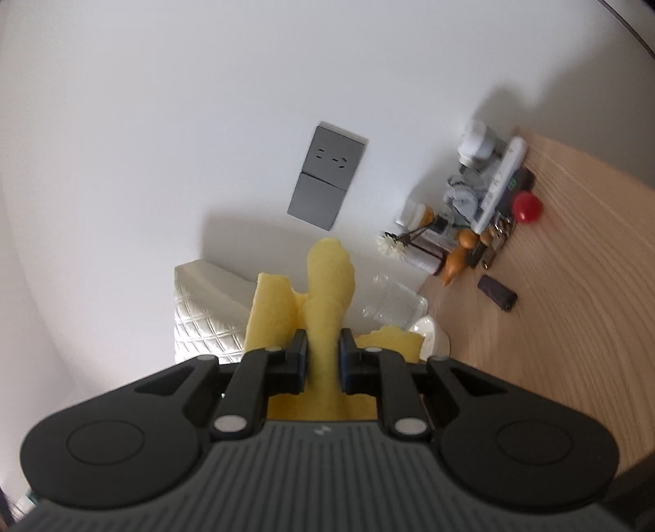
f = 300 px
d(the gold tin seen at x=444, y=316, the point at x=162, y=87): Gold tin not found
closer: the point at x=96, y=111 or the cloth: The cloth
